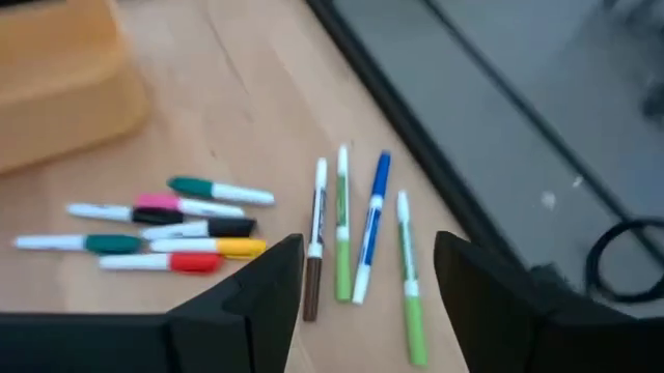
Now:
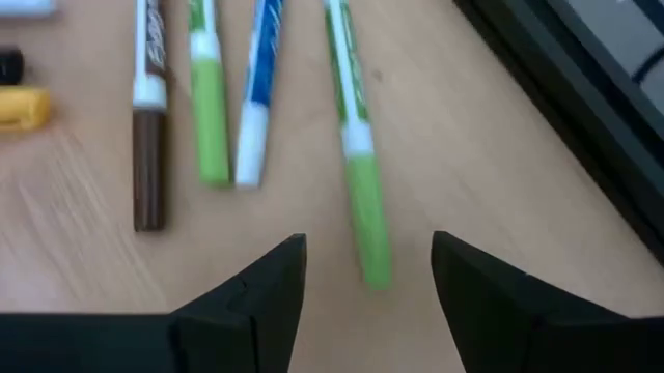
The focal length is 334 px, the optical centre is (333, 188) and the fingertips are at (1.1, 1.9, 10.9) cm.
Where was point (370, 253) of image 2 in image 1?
[416, 349]
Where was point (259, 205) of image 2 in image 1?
[361, 317]
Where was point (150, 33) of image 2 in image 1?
[321, 224]
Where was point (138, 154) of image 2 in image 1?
[308, 281]
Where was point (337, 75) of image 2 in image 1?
[403, 257]
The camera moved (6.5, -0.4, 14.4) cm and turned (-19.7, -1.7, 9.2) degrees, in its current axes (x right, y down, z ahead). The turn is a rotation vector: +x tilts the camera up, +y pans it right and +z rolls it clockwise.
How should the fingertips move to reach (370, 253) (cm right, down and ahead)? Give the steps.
In image 1: (416, 349)
Lens distortion: small
Corrected for the turn = (416, 349) rotated by (19.7, 1.7, -9.2) degrees = (433, 210)
Parallax in x = 433 - 370 = 63 px
Pixels from centre = 433 - 333 = 100 px
Depth = (focal length × move right - pixels from centre × move ahead) / parallax = (334 × 6.5 - 100 × 14.4) / 63 = (2171 - 1440) / 63 = 731 / 63 = 11.6 cm
Right of the camera = (x - centre x) × depth / focal length = (370 - 333) × 11.6 / 334 = 1.3 cm
Down from the camera = (y - centre y) × depth / focal length = (253 - 188) × 11.6 / 334 = 2.3 cm
From the fingertips = (right, down, depth) - fingertips = (1.3, 2.3, 11.6) - (1.1, 1.9, 10.9) = (0.2, 0.4, 0.7) cm
Would closing now pinch that exact spot? yes
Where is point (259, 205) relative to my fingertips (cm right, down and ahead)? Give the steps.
In image 1: (361, 317)
Lens distortion: small
Corrected for the turn = (361, 317) rotated by (19.7, 1.7, -9.2) degrees = (379, 191)
Parallax in x = 379 - 259 = 120 px
Pixels from centre = 379 - 333 = 46 px
Depth = (focal length × move right - pixels from centre × move ahead) / parallax = (334 × 6.5 - 46 × 14.4) / 120 = (2171 - 662.4) / 120 = 1508.6 / 120 = 12.6 cm
Right of the camera = (x - centre x) × depth / focal length = (259 - 333) × 12.6 / 334 = -2.8 cm
Down from the camera = (y - centre y) × depth / focal length = (205 - 188) × 12.6 / 334 = 0.6 cm
From the fingertips = (right, down, depth) - fingertips = (-2.8, 0.6, 12.6) - (1.1, 1.9, 10.9) = (-3.9, -1.3, 1.7) cm
Would closing now pinch that exact spot? no
